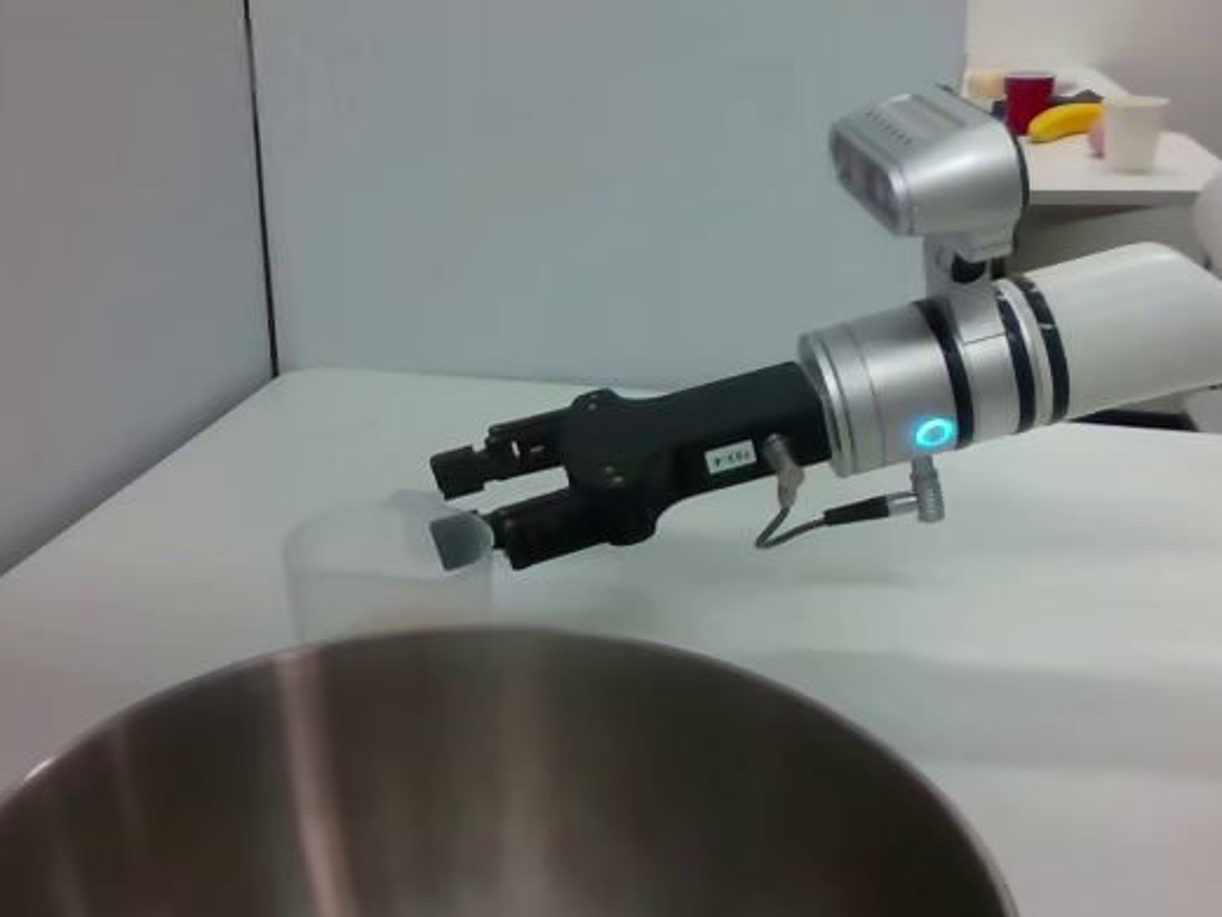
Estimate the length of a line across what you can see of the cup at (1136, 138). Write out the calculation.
True size ≈ 8.3 cm
Opposite edges: (1136, 97), (1136, 170)
Size in pixels = 170 − 97 = 73 px
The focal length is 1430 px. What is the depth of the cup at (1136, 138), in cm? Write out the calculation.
Depth = focal length × true size ÷ size in pixels = 1430 × 8.3 ÷ 73 = 162.6 cm
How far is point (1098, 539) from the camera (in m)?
0.650
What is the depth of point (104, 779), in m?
0.344
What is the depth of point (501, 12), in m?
0.796
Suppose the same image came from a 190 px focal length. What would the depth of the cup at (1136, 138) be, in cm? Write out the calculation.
Depth = focal length × true size ÷ size in pixels = 190 × 8.3 ÷ 73 = 21.6 cm
